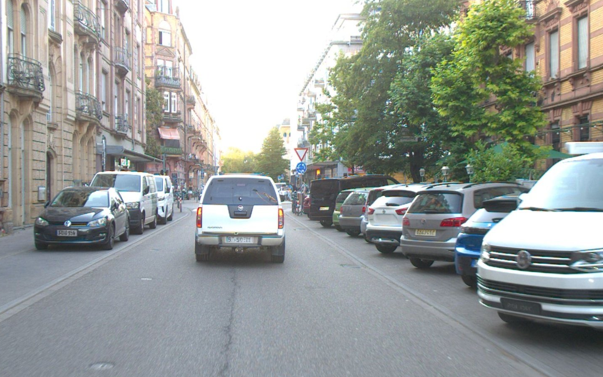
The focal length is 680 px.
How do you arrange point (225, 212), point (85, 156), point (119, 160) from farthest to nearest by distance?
point (119, 160)
point (85, 156)
point (225, 212)

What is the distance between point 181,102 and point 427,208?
222 feet

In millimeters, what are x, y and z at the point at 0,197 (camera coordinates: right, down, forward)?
(-8770, 256, 19504)

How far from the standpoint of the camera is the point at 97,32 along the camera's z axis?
30088mm

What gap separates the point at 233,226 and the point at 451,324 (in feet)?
19.4

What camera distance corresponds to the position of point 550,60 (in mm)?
28840

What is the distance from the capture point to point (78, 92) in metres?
29.2

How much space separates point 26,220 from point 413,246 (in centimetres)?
1505

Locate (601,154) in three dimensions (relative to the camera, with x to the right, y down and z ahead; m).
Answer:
(3.57, -0.39, 8.12)

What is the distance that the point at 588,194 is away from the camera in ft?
24.0

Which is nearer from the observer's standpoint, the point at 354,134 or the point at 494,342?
the point at 494,342

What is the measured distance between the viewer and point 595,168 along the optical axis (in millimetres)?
7645

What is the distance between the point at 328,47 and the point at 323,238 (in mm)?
47330

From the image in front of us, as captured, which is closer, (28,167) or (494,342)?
(494,342)

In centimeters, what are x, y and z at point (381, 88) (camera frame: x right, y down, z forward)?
(447, -537, 3806)

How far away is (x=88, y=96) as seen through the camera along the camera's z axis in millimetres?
30720

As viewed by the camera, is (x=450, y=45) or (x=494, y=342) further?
(x=450, y=45)

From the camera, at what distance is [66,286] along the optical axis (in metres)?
10.2

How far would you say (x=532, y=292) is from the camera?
22.4 ft

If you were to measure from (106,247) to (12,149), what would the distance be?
7394 millimetres

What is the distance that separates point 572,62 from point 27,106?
20.2 meters

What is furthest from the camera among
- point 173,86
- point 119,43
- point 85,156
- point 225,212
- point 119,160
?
point 173,86

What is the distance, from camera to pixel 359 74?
36.4 m
